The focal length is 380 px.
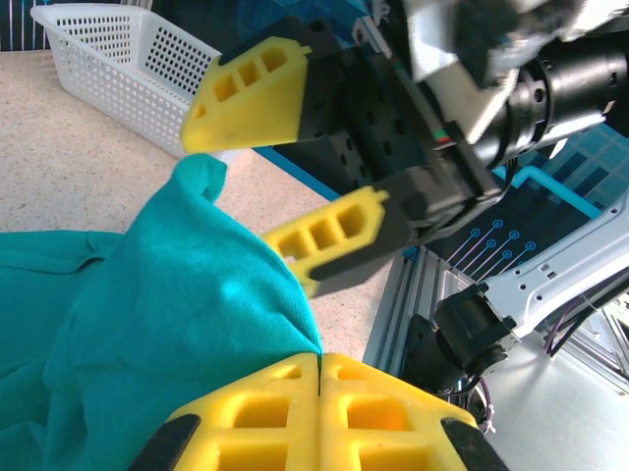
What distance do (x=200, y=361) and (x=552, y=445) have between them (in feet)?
2.032

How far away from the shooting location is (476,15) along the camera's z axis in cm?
9.3

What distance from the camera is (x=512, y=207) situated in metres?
0.677

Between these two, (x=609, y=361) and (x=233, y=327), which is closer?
(x=233, y=327)

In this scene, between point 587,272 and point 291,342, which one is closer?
point 291,342

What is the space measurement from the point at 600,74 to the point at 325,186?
0.611 m

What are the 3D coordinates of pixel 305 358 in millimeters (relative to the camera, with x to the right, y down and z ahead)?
(-2, 28, 86)

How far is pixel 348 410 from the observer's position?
2.74 inches

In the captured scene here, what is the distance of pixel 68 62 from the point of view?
537mm

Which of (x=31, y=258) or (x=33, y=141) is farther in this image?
(x=33, y=141)

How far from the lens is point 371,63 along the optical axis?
150 millimetres

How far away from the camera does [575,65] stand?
0.169 metres

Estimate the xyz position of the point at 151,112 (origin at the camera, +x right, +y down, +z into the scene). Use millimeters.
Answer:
(-233, -176, 545)

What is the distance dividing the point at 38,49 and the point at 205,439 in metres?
0.805

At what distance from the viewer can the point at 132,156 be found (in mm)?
552

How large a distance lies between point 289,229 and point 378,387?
0.071 meters

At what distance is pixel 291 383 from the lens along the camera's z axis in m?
0.075
